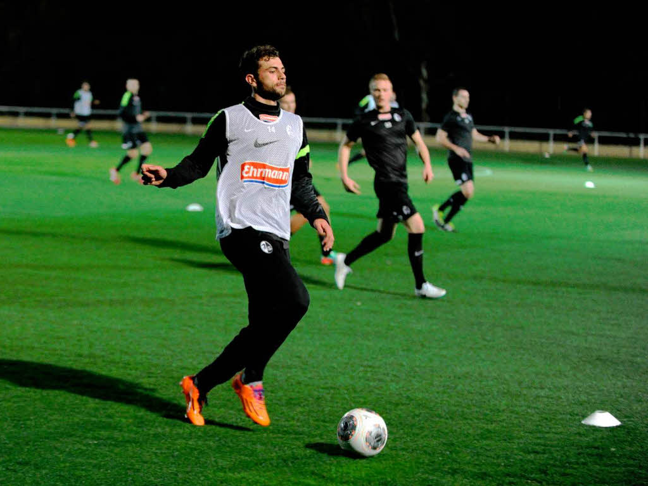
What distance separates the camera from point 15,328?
829 centimetres

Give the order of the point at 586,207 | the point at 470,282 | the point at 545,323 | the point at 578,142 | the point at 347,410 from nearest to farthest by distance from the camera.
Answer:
the point at 347,410
the point at 545,323
the point at 470,282
the point at 586,207
the point at 578,142

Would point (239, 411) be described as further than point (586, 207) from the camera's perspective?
No

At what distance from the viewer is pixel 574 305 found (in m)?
9.89

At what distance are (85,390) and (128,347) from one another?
121cm

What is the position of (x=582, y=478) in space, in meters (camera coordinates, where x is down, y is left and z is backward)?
(1.12, -1.23, -5.10)

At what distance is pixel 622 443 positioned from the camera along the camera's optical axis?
5.68 metres

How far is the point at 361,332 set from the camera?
849 centimetres

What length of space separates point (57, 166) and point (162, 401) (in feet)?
70.0

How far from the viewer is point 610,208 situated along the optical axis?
20.0 metres

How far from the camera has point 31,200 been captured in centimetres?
1889

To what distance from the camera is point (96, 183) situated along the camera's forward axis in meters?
22.5

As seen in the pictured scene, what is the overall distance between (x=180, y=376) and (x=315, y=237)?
790 cm

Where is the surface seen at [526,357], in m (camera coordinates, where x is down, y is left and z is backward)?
(0.83, -1.46, -7.72)

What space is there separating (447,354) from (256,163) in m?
2.59

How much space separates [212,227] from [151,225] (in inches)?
35.3

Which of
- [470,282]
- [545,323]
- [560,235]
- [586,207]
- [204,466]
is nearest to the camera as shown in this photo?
[204,466]

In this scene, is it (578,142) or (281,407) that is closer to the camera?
(281,407)

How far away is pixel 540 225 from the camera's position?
16.9m

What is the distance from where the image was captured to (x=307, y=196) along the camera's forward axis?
608 centimetres

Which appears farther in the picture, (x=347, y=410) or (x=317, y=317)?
(x=317, y=317)

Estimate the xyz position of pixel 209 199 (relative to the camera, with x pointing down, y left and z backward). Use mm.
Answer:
(-825, 2151, -20249)

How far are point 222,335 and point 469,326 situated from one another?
2056 mm
